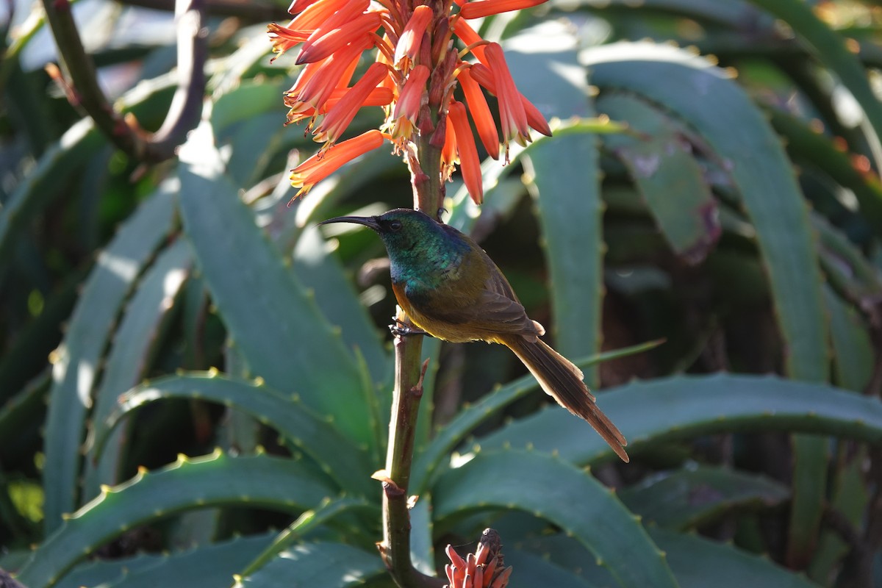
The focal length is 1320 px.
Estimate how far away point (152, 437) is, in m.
0.75
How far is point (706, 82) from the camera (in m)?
0.72
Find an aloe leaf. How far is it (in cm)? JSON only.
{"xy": [762, 207], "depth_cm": 67.4}
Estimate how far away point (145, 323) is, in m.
0.68
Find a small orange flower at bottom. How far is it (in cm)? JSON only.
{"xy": [332, 159], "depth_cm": 43.1}
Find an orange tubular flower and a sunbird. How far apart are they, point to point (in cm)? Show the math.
Orange tubular flower: at (507, 98), depth ≈ 42.4 cm
Sunbird: at (475, 306), depth ≈ 44.9 cm
Offset across the image ≈ 6.7 cm
Depth offset = 44.9 - 42.4 = 2.5 cm
Total distance = sqrt(offset across the image^2 + depth offset^2) = sqrt(6.7^2 + 2.5^2) = 7.2 cm
